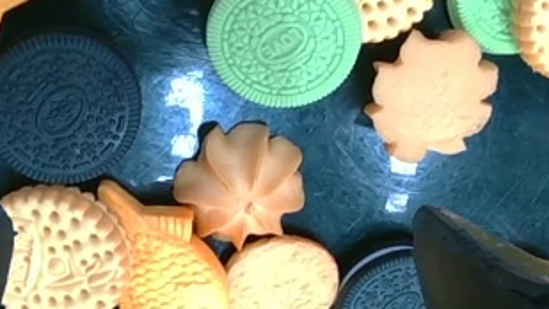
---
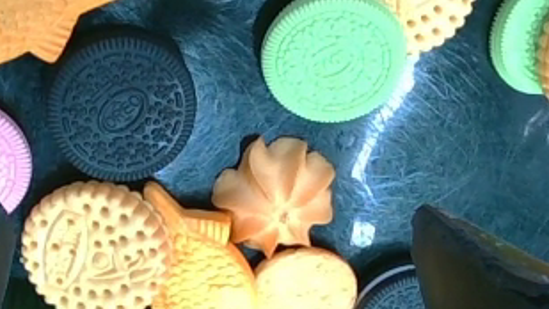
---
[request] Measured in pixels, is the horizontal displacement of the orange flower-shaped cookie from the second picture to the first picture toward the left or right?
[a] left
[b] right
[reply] [b]
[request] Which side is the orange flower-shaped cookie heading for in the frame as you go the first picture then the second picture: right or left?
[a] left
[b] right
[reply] [a]
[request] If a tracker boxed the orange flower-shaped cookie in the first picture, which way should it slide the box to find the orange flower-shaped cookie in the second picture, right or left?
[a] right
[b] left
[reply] [b]
